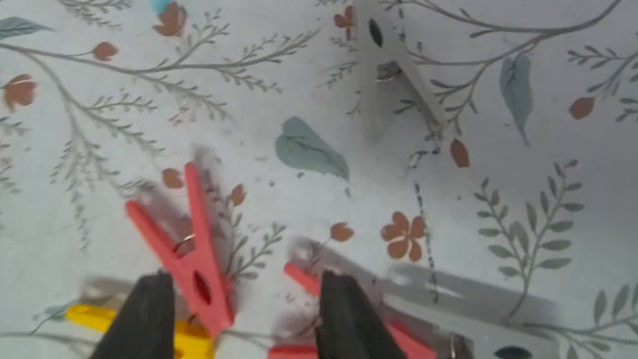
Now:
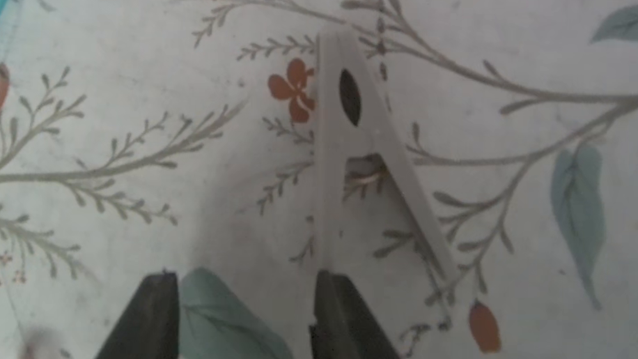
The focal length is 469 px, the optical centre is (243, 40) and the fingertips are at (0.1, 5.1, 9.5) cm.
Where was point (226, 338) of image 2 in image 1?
[309, 154]
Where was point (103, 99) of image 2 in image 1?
[239, 25]
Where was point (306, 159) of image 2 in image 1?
[355, 60]
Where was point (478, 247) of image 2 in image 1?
[456, 109]
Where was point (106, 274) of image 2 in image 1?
[241, 118]
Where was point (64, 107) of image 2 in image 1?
[217, 29]
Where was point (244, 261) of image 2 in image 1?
[320, 113]
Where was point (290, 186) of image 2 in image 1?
[346, 74]
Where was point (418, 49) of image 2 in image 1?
[422, 1]
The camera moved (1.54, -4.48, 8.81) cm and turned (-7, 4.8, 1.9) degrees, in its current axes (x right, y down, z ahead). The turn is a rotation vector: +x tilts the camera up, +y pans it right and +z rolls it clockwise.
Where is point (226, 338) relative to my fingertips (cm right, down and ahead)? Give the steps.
Match in image 1: (309, 154)
Lens distortion: small
Without the rotation = (309, 154) rotated by (7, -4.8, -1.9) degrees = (271, 93)
Shift in y = 93 - 338 = -245 px
Pixels from centre = 93 - 40 = 53 px
Depth = (focal length × move down - pixels from centre × move ahead) / shift = (469 × (-4.48) - 53 × 8.81) / (-245) = (-2101.12 - 466.93) / (-245) = -2568.05 / (-245) = 10.5 cm
Right of the camera ≈ -0.4 cm
Down from the camera ≈ 6.2 cm
From the fingertips = (right, down, depth) - fingertips = (-0.4, 6.2, 10.5) - (0.1, 5.1, 9.5) = (-0.5, 1.1, 1.0) cm
Between the fingers? maybe
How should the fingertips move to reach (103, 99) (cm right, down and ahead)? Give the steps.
Match in image 1: (239, 25)
Lens distortion: small
Without the rotation = (239, 25) rotated by (7, -4.8, -1.9) degrees = (198, -32)
Shift in y = -32 - 99 = -131 px
Pixels from centre = -32 - 40 = -72 px
Depth = (focal length × move down - pixels from centre × move ahead) / shift = (469 × (-4.48) - (-72) × 8.81) / (-131) = (-2101.12 - (-634.32)) / (-131) = -1466.8 / (-131) = 11.2 cm
Right of the camera = (x - centre x) × depth / focal length = (103 - 243) × 11.2 / 469 = -3.3 cm
Down from the camera = (y - centre y) × depth / focal length = (99 - 40) × 11.2 / 469 = 1.4 cm
From the fingertips = (right, down, depth) - fingertips = (-3.3, 1.4, 11.2) - (0.1, 5.1, 9.5) = (-3.4, -3.7, 1.7) cm
Between the fingers? no
